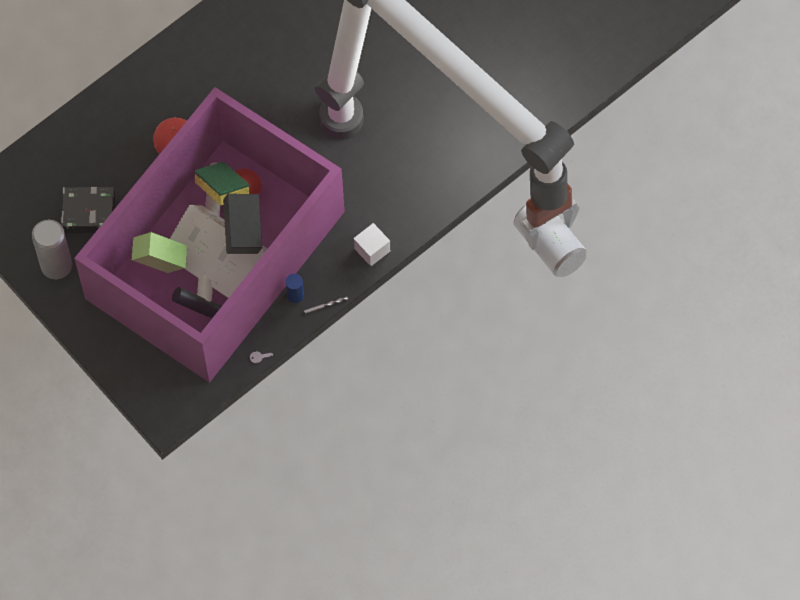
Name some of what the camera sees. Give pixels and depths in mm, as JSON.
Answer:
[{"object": "can", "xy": [52, 249], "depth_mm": 5311}, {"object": "cylinder", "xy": [294, 288], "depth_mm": 5350}]

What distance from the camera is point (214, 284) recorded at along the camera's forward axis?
535.5cm

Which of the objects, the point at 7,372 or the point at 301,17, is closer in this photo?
the point at 301,17

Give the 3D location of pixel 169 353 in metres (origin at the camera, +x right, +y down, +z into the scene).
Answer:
(-0.382, 0.089, 5.360)

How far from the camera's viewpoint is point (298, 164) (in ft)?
17.658

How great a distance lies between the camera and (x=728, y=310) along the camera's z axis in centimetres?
634.1

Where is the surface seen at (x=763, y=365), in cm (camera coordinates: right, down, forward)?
(70.7, 12.7, 629.4)

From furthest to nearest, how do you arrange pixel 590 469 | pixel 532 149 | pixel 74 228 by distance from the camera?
pixel 590 469 → pixel 74 228 → pixel 532 149

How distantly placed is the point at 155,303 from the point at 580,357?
131.9 cm

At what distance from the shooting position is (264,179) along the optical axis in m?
5.491

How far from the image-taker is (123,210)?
17.351ft

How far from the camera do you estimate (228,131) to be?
5.465 metres

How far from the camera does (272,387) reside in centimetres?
629.1

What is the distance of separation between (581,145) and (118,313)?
1.438 m

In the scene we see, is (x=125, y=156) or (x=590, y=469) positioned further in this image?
(x=590, y=469)

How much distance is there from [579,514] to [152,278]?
1.160 m

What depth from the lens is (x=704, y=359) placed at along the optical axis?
6.301 m

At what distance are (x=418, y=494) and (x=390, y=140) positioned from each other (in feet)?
3.081
